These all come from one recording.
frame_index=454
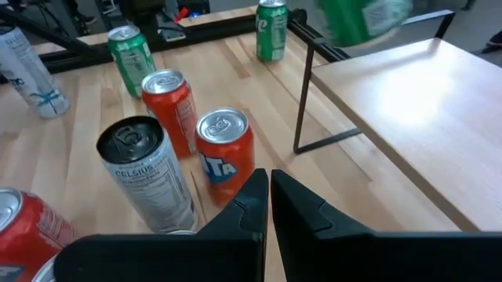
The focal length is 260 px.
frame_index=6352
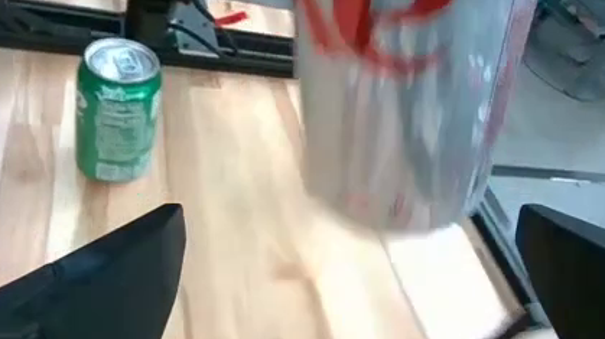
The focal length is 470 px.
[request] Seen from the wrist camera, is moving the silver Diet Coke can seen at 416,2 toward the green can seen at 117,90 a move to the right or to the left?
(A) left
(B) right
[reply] (A) left
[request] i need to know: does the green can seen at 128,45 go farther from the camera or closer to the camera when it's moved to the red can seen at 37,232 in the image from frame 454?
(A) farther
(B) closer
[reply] (B) closer
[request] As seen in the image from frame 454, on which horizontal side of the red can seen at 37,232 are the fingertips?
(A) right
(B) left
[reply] (A) right
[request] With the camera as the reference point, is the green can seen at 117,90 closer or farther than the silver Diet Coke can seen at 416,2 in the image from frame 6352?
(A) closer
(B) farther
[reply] (B) farther
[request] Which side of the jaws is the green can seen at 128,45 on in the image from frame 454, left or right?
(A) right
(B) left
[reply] (B) left
